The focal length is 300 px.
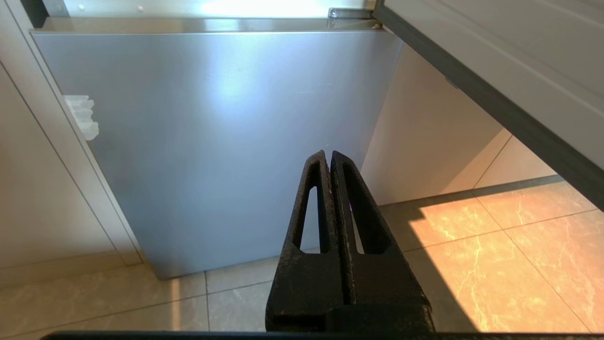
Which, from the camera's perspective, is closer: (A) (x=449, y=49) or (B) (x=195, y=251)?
(A) (x=449, y=49)

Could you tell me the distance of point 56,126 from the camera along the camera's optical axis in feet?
2.04

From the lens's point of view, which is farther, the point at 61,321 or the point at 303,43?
the point at 61,321

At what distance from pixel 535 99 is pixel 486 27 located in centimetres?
10.2

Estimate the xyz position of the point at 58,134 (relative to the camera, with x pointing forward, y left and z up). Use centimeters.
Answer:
(63.4, 50.6, 7.2)

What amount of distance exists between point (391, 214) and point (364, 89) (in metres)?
0.76

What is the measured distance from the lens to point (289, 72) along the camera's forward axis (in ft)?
1.94

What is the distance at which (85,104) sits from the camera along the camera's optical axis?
20.50 inches

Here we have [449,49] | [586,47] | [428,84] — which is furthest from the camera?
[428,84]

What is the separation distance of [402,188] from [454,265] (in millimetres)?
356

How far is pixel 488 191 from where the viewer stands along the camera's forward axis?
145.4 centimetres

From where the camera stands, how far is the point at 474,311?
102.8cm

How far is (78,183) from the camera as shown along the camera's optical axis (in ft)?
2.40

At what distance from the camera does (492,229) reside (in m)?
1.30

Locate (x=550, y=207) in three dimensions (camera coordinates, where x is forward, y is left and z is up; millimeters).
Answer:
(1437, -1172, -179)

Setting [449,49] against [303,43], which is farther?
[303,43]

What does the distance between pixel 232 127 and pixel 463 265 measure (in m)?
1.01

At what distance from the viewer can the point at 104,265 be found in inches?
38.52

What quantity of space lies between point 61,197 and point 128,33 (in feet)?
1.66

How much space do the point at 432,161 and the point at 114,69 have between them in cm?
95.7

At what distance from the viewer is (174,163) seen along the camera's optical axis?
0.66 metres

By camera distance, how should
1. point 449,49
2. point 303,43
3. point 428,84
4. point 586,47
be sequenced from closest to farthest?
point 586,47 < point 449,49 < point 303,43 < point 428,84

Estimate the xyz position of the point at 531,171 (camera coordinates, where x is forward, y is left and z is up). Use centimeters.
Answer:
(136.2, -102.3, -0.9)
